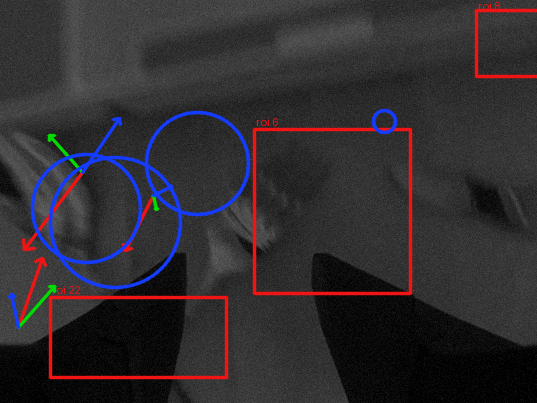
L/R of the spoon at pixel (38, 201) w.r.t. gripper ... Left
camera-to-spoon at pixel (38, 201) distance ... 170 millimetres
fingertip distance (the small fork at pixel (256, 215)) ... 40 millimetres
